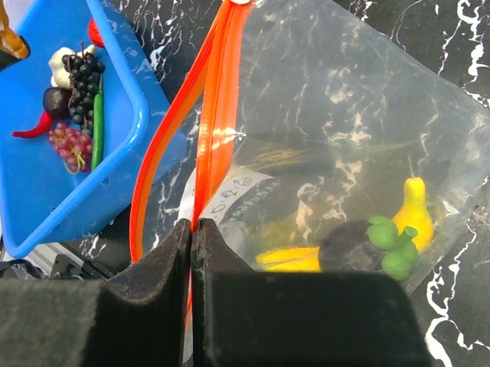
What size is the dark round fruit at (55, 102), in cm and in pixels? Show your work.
Actual size ≈ 5.3 cm
Opposite edges: (54, 117), (57, 88)
Size in pixels = √((57 − 54)² + (117 − 88)²) = 29 px
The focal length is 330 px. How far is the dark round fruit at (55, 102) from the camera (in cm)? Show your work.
Distance = focal length × actual size ÷ size in pixels = 330 × 5.3 ÷ 29 = 60.3 cm
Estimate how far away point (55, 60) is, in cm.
60.0
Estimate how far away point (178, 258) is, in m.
0.100
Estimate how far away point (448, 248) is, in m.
0.282
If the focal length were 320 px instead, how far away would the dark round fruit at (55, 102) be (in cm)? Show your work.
Distance = focal length × actual size ÷ size in pixels = 320 × 5.3 ÷ 29 = 58.5 cm
